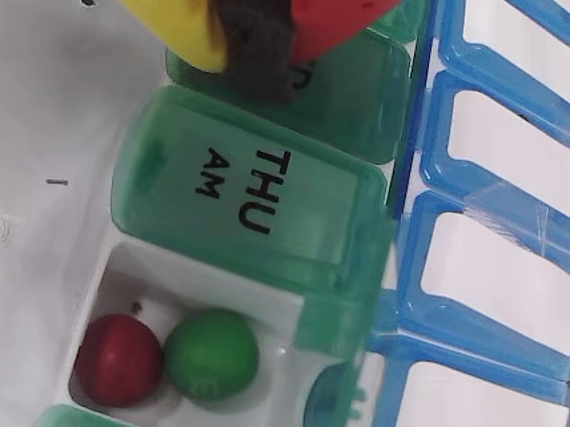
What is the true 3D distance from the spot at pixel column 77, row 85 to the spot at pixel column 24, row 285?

Approximately 0.085 m.

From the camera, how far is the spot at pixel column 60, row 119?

The depth is 0.135 m.

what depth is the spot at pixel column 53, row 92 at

Its depth is about 0.136 m.

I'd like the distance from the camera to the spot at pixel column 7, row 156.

Approximately 0.129 m.

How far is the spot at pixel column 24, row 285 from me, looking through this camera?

0.124 m.

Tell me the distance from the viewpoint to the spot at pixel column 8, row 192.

Around 0.127 m.

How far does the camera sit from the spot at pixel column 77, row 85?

0.138 m.

